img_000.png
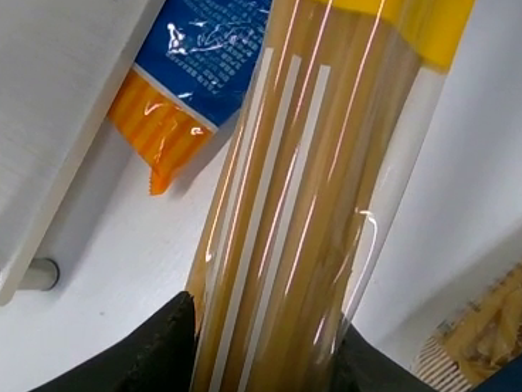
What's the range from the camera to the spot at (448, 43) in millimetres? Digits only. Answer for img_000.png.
116
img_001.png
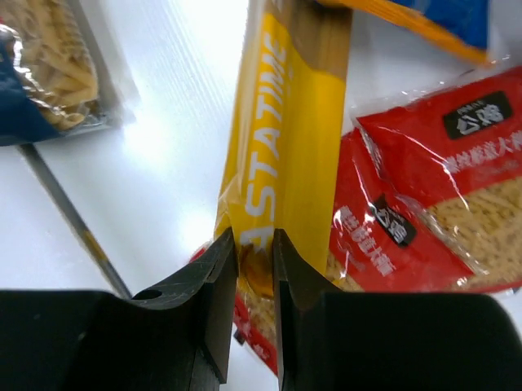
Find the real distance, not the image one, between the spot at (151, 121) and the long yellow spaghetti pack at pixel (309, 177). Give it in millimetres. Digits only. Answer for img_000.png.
298
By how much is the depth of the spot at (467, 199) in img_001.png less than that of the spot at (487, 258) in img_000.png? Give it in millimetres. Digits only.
78
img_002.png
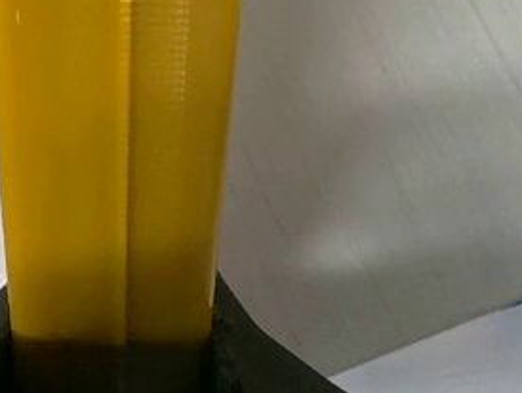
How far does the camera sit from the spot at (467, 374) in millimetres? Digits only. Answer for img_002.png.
517
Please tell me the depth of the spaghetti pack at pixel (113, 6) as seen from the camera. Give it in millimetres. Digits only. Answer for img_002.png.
78
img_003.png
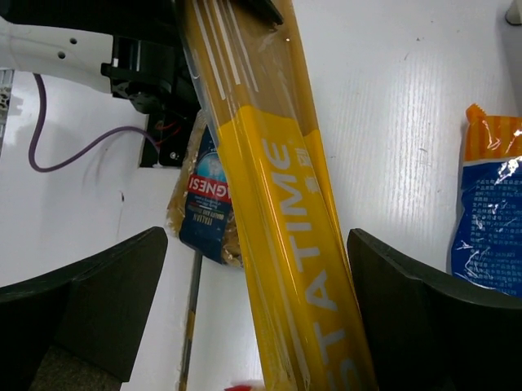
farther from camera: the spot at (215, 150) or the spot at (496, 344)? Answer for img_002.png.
spot at (496, 344)
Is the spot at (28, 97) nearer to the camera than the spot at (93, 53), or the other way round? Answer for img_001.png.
spot at (28, 97)
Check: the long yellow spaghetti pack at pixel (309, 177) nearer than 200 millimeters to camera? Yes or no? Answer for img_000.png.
yes
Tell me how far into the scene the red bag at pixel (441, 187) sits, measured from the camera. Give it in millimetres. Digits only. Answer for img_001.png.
271
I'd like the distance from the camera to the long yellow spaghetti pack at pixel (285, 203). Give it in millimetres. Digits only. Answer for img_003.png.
122
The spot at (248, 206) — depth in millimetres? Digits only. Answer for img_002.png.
183
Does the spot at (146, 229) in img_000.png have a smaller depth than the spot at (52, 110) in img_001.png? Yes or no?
no
